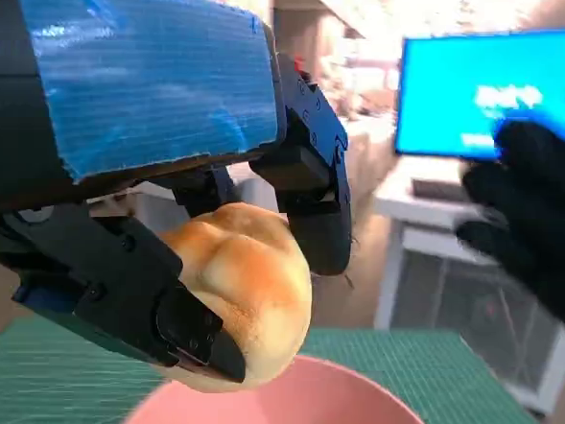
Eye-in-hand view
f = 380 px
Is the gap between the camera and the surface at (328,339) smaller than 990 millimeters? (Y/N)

Y

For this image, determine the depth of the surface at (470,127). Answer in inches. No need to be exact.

About 44 inches

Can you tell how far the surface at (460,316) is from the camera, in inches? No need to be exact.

About 50 inches

